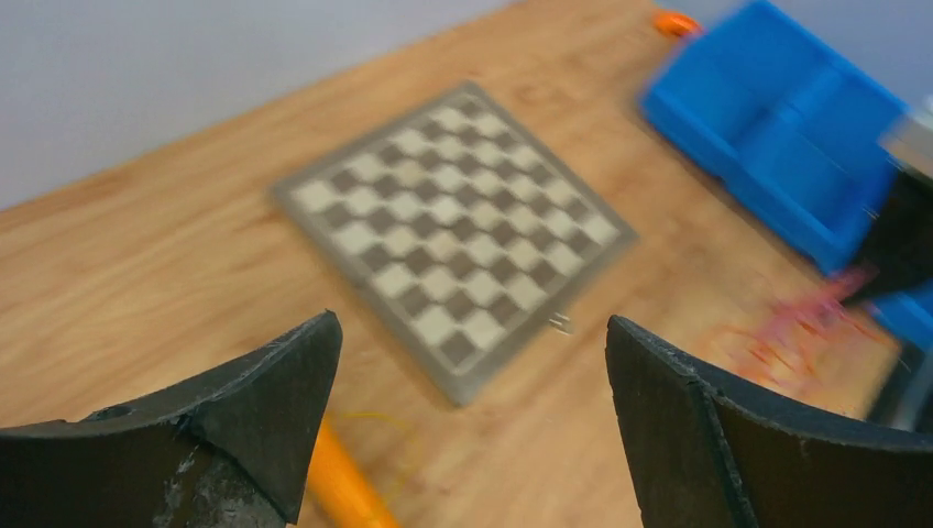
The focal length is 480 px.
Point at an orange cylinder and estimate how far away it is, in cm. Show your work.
Position in the image: (354, 506)
Opposite edges: (319, 501), (361, 473)
Span in the image = sqrt((361 - 319)^2 + (501 - 473)^2) = 50 px
Actual span: about 3.6 cm
Distance from the camera = focal length * actual span / span in the image = 480 * 3.6 / 50 = 34.6 cm
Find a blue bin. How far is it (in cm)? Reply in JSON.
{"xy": [766, 147], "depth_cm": 57.2}
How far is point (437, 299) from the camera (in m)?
0.454
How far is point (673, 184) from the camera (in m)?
0.626
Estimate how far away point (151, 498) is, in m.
0.062
